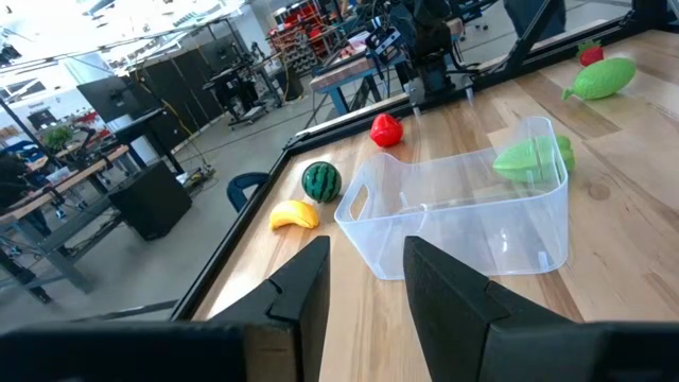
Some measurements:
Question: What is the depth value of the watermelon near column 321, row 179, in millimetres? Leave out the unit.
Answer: 520

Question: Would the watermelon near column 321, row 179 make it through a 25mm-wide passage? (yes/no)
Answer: no

